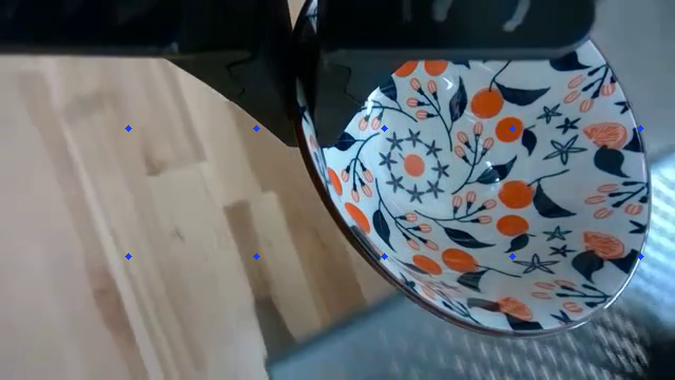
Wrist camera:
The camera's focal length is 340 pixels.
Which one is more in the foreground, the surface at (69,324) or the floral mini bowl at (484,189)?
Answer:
the floral mini bowl at (484,189)
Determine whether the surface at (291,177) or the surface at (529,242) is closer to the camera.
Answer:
the surface at (529,242)
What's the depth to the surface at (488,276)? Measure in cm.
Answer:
12.9 cm
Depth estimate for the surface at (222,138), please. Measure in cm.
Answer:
29.4 cm
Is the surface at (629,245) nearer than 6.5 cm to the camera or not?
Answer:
no
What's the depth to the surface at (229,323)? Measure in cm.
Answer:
28.7 cm
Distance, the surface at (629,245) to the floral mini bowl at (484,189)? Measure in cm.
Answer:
5.6 cm
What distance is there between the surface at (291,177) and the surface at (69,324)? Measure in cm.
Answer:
20.5 cm
